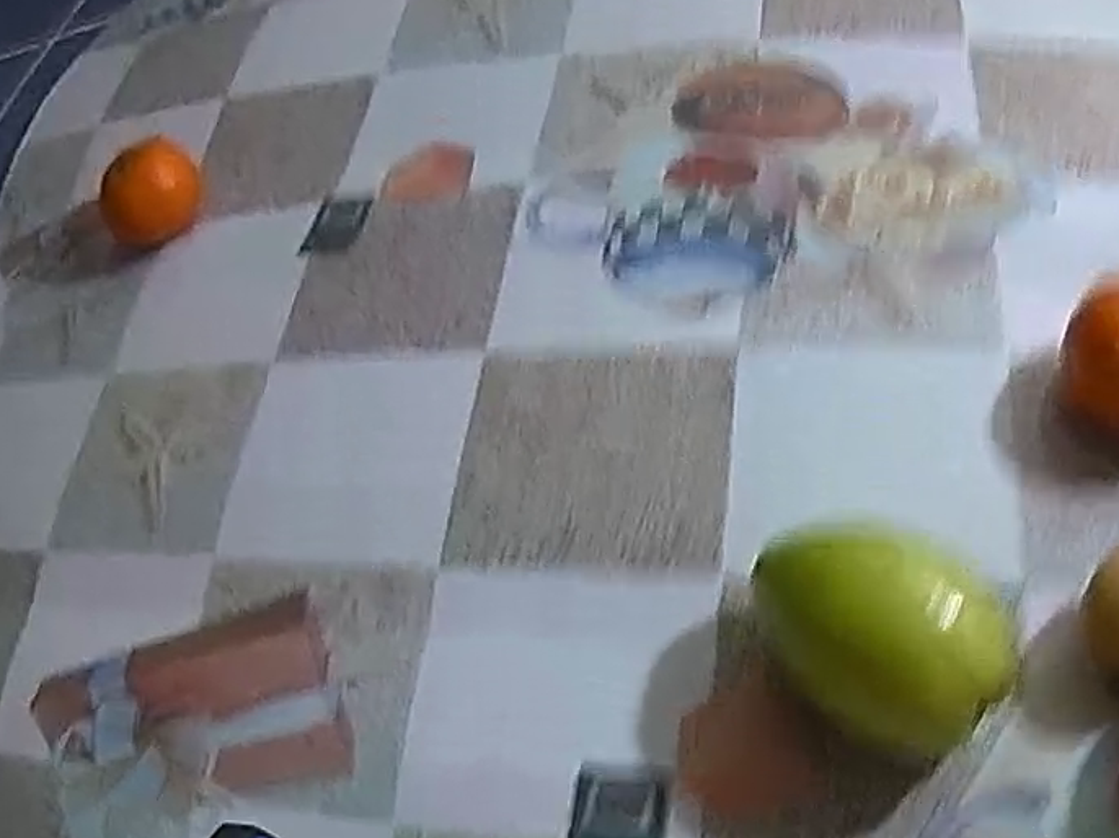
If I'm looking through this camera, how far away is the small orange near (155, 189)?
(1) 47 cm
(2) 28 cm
(2)
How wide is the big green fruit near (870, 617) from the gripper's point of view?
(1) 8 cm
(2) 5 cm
(2)
